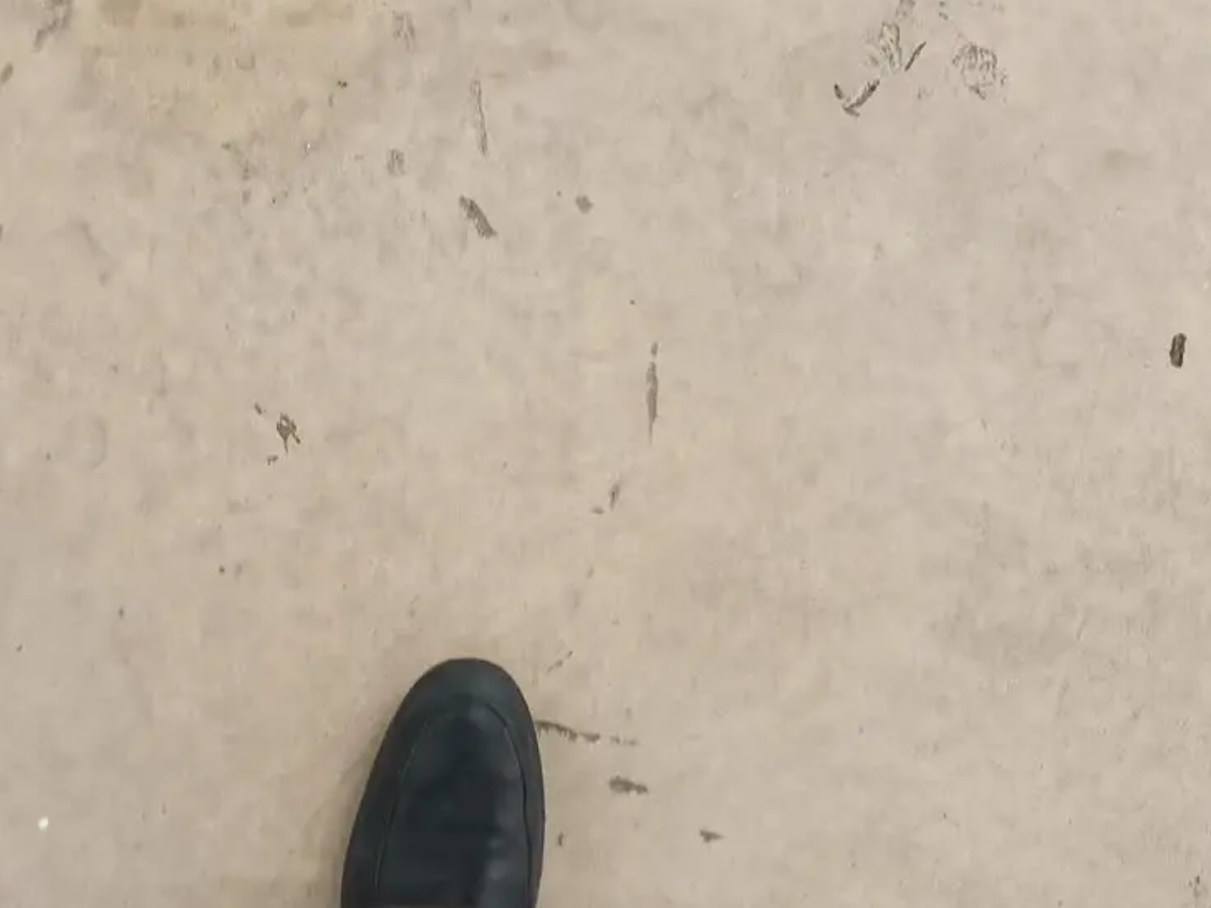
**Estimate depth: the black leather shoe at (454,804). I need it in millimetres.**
About 965 mm.

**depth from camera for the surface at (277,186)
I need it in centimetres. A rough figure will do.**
About 97 cm.

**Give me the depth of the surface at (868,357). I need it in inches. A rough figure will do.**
About 38 in.

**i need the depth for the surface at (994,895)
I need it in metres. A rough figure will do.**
About 0.97 m.

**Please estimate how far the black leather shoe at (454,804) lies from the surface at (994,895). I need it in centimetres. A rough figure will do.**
About 29 cm.

